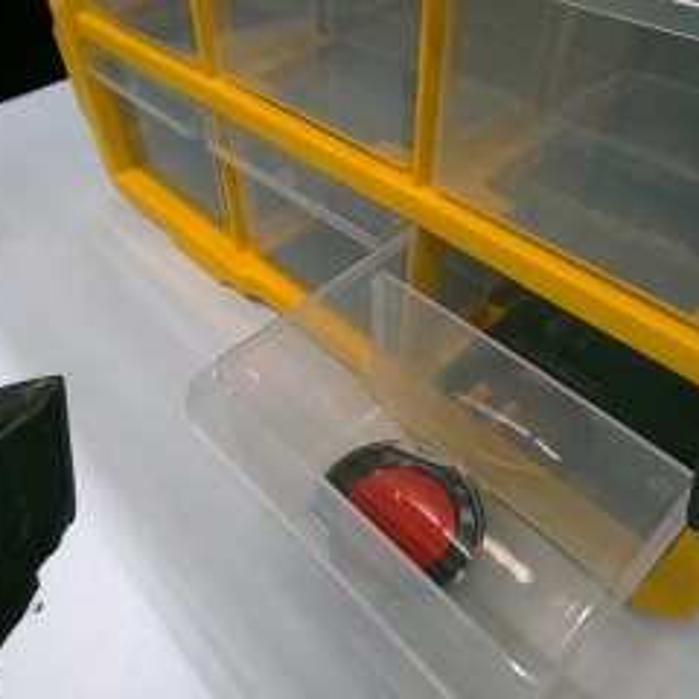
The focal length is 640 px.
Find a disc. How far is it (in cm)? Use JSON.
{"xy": [409, 514], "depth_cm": 22.4}
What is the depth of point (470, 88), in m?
0.18
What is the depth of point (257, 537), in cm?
25.7
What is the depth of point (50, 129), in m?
0.51
